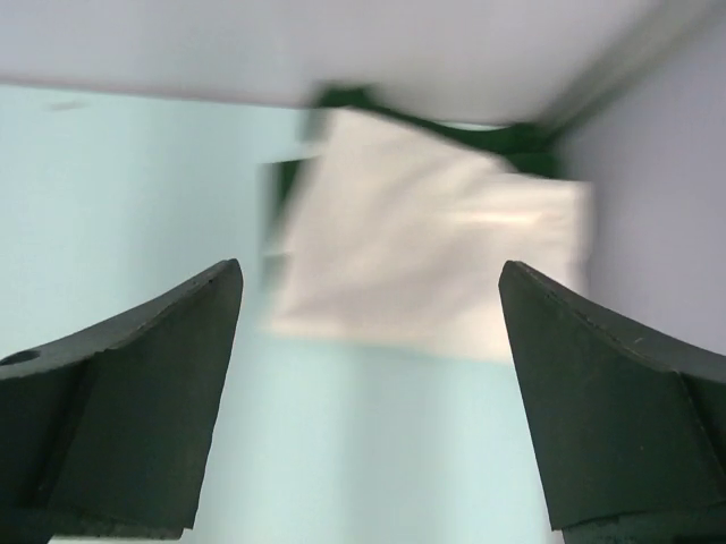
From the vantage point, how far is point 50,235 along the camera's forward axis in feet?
1.379

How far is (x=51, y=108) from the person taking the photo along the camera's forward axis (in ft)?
1.419

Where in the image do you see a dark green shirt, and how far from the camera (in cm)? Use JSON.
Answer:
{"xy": [524, 143], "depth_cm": 51.5}

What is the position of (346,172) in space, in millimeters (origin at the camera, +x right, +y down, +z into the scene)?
(-21, -116, 480)

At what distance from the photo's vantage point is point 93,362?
0.066 meters

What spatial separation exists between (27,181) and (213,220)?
0.181 meters

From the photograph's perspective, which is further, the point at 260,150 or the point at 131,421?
the point at 260,150

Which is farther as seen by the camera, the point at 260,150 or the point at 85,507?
the point at 260,150

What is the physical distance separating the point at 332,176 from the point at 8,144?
0.319m

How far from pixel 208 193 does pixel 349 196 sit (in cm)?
14.9

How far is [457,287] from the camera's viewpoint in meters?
0.479

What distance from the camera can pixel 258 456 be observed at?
38.5 cm

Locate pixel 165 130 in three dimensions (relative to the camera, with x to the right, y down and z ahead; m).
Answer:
(-0.209, -0.155, 0.454)

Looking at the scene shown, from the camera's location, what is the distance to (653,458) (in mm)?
66

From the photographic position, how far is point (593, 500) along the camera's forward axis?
0.085 m

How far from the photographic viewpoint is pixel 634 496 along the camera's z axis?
72mm

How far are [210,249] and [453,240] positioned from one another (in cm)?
25.7

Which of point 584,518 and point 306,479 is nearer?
point 584,518
